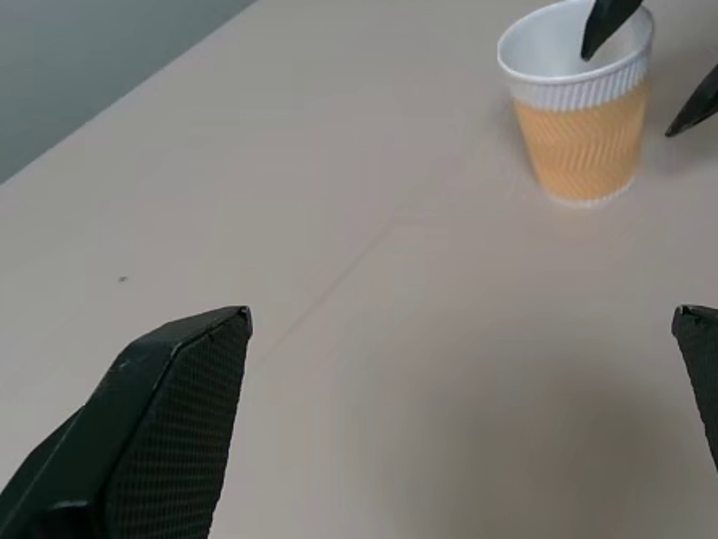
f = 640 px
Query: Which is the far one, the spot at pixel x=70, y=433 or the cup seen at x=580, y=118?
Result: The farther one is the cup seen at x=580, y=118.
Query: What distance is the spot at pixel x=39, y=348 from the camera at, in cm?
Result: That's 40.5 centimetres.
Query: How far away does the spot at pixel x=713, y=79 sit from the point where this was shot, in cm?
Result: Somewhere near 27.1 centimetres.
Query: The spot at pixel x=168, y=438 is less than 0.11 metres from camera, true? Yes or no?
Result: Yes
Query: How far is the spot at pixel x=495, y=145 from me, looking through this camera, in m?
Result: 0.386 metres from the camera.
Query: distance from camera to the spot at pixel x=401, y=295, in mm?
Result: About 333 millimetres from the camera.
